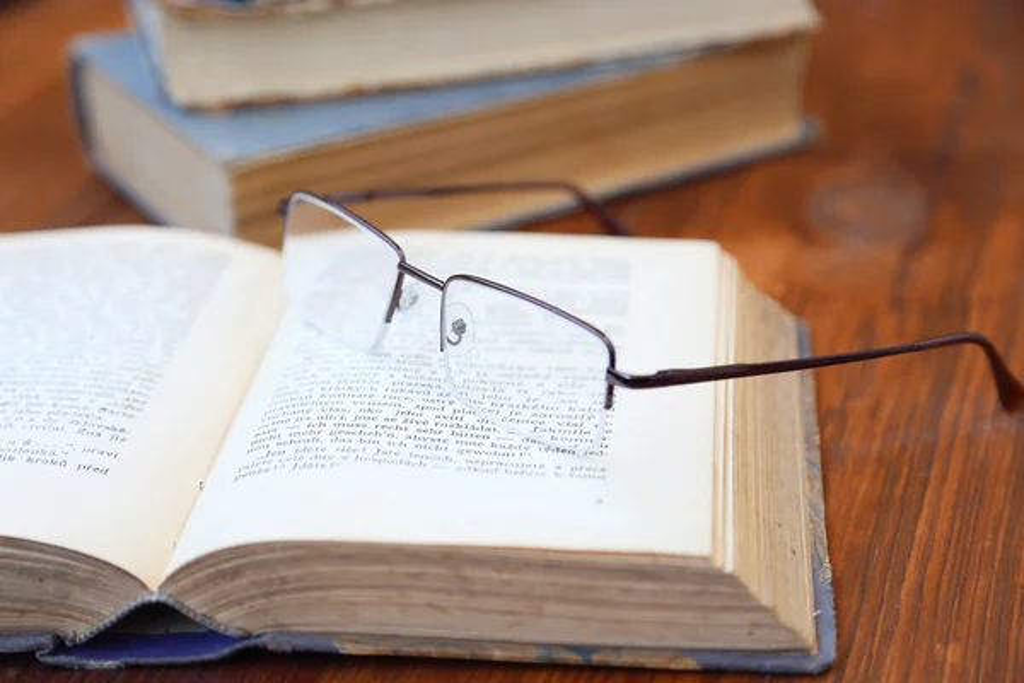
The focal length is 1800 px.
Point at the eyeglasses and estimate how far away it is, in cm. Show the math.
Pixel: (504, 321)
Endpoints: (289, 270), (1016, 408)
Size in the image = sqrt((1016 - 289)^2 + (408 - 270)^2) = 740 px
Physical size: about 17.2 cm
Depth = focal length * physical size / size in the image = 1800 * 17.2 / 740 = 41.8 cm
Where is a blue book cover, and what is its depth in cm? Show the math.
Pixel: (352, 123)
Endpoints: (75, 113), (813, 134)
Size in the image = sqrt((813 - 75)^2 + (134 - 113)^2) = 738 px
Physical size: about 20.5 cm
Depth = focal length * physical size / size in the image = 1800 * 20.5 / 738 = 50.0 cm
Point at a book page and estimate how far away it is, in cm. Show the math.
Pixel: (461, 461)
Endpoints: (210, 482), (712, 359)
Size in the image = sqrt((712 - 210)^2 + (482 - 359)^2) = 517 px
Physical size: about 11.1 cm
Depth = focal length * physical size / size in the image = 1800 * 11.1 / 517 = 38.6 cm
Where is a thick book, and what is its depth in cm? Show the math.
Pixel: (439, 134)
Endpoints: (86, 154), (802, 118)
Size in the image = sqrt((802 - 86)^2 + (154 - 118)^2) = 717 px
Physical size: about 20.6 cm
Depth = focal length * physical size / size in the image = 1800 * 20.6 / 717 = 51.7 cm
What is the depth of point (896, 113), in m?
0.582
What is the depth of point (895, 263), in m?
0.500
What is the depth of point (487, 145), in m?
0.511
